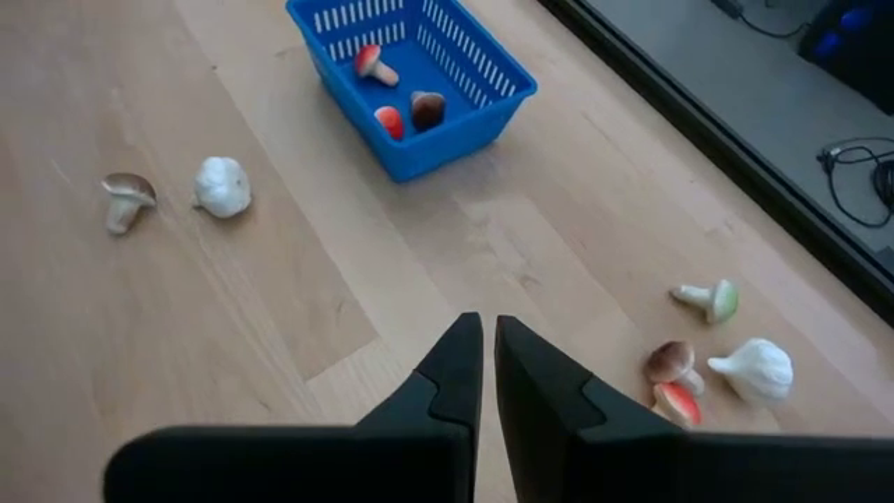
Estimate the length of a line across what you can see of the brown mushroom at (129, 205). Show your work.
Physical size ≈ 2.9 cm
Edges: (126, 174), (132, 223)
Size in the image = √((132 − 126)² + (223 − 174)²) = 49 px
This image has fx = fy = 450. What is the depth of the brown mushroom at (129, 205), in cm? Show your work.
Depth = focal length × physical size / size in the image = 450 × 2.9 / 49 = 26.6 cm
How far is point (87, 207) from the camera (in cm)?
28.2
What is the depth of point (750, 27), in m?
1.952
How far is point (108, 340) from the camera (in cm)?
24.6
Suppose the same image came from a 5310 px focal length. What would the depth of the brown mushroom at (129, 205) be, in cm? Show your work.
Depth = focal length × physical size / size in the image = 5310 × 2.9 / 49 = 314.3 cm
